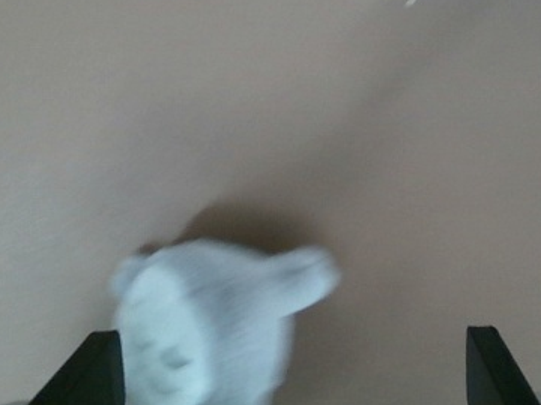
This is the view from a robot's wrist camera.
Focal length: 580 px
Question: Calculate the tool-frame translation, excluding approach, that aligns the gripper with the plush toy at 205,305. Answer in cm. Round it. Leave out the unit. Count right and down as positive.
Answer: (-4, 3)

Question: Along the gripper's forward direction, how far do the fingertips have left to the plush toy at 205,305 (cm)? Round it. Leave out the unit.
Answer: 8

